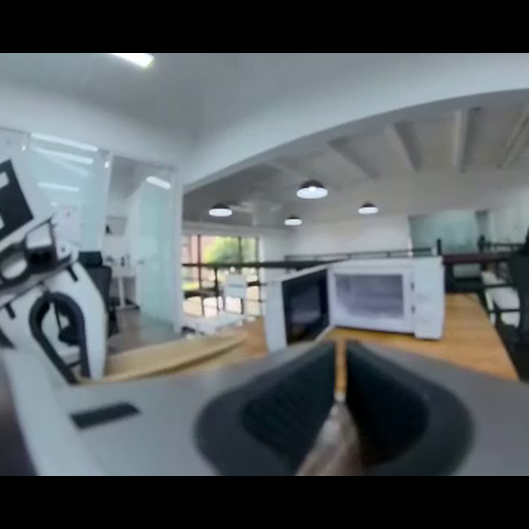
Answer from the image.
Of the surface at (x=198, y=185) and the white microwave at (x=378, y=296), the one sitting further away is the surface at (x=198, y=185).
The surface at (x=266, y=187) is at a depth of 6.4 m.
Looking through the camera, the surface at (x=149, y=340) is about 3.1 m away.
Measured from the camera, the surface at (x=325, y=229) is 6.9 m away.
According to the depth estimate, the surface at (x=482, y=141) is 2.9 m from the camera.
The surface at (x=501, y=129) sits 2.3 m from the camera.
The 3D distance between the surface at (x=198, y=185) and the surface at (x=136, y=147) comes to 1.1 m.
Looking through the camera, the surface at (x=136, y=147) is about 2.9 m away.
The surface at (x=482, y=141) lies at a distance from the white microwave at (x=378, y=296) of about 5.6 m.
